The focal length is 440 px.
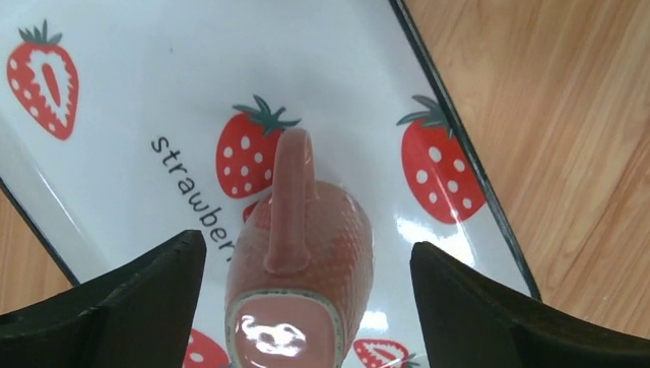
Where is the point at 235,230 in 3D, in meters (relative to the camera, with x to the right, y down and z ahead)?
(-0.059, 0.030, 0.282)

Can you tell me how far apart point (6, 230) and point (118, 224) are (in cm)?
8.7

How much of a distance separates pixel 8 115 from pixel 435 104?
26.1 centimetres

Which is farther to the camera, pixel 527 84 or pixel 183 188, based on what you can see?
pixel 183 188

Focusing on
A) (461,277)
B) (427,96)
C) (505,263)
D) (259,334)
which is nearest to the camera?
(461,277)

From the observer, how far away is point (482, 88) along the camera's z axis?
0.252m

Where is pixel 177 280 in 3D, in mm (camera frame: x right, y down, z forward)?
(-41, 26, 118)

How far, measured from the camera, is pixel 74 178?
0.907 feet

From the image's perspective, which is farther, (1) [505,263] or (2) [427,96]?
(1) [505,263]

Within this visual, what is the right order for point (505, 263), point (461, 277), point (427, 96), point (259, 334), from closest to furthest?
point (461, 277), point (259, 334), point (427, 96), point (505, 263)

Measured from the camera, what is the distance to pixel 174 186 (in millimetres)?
275

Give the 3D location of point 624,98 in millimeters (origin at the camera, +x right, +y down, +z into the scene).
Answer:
(165, -48, 249)

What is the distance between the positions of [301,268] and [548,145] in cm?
16.9

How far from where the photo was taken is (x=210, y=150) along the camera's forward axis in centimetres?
26.7

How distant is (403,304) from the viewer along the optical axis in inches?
11.41

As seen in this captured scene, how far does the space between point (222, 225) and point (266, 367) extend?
0.384 feet

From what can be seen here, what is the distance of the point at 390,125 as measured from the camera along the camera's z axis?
257 mm

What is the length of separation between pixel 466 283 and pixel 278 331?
0.336 ft

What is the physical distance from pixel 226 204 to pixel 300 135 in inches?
3.42

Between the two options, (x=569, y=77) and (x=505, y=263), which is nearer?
(x=569, y=77)

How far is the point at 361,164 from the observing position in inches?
10.43

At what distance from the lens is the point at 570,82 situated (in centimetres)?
24.8

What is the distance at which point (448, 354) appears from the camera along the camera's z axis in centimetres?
10.6
